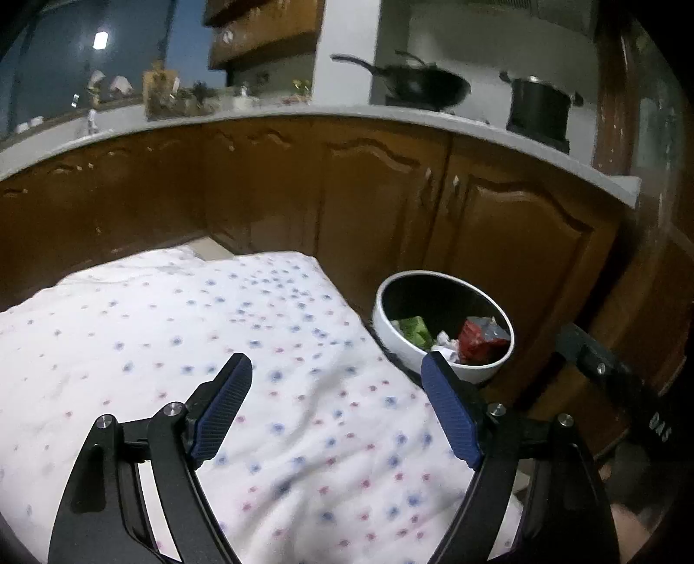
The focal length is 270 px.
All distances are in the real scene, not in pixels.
How far from the spot at pixel column 217, row 236 is the spot at pixel column 211, row 201?
=> 0.213 m.
How far from the spot at pixel column 497, row 429 is the spot at pixel column 289, row 78?
=> 1.913 m.
How far from the spot at pixel column 147, row 329 is the spot at pixel column 221, row 453?
=> 0.193 m.
Give the depth of the spot at pixel column 211, row 201 relative to the camera.
=> 1.385 m.
Please report how much more distance separates the camera from the spot at pixel column 217, row 236 than from the spot at pixel column 147, row 329.
=> 1.208 m.
Give me the depth of the spot at pixel column 497, row 429.
=> 0.060 m.
What's the camera depth reading for the spot at pixel column 289, row 78?
=> 1.339 m.
how far away is the spot at pixel column 221, row 453 from the camera in this shot
=> 0.175 m.
